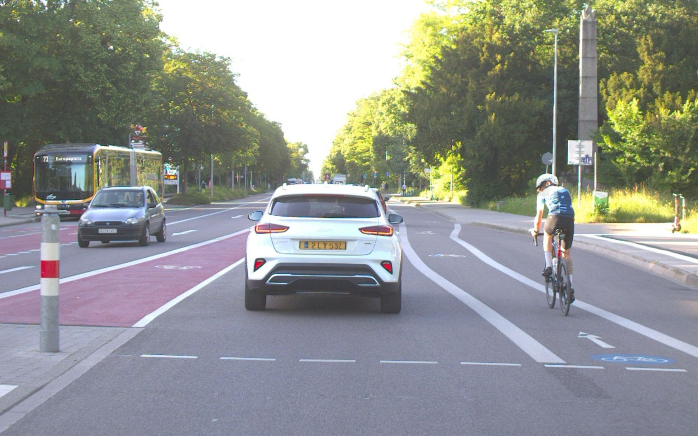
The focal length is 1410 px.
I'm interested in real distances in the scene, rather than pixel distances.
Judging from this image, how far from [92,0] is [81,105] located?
20.4ft

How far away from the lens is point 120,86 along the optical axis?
254ft

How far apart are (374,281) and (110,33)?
2492 inches

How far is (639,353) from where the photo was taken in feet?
43.3

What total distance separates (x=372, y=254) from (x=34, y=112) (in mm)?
64806

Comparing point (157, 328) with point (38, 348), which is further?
point (157, 328)

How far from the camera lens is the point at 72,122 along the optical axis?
78.4 metres

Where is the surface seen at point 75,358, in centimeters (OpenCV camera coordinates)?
(-231, 118, 1198)

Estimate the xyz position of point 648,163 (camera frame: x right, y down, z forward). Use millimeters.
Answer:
(16866, -3055, 79240)

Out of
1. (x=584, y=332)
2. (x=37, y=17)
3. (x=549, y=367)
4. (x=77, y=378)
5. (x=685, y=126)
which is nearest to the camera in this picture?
(x=77, y=378)

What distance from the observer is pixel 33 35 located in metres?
74.0

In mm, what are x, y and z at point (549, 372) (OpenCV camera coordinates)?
(1649, 1264, 11633)

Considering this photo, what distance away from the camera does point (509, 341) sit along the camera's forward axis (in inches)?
544

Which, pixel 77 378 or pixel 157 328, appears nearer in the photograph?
pixel 77 378

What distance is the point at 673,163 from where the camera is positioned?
78689mm

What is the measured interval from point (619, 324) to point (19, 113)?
211ft

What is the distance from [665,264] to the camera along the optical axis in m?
26.7

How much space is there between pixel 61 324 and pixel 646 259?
16.5 metres

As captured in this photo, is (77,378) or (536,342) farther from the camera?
(536,342)

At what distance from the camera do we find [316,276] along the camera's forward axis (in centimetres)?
1511

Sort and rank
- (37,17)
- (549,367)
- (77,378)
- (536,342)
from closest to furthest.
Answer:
(77,378)
(549,367)
(536,342)
(37,17)

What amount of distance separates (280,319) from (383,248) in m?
1.40

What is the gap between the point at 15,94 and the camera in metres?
75.4
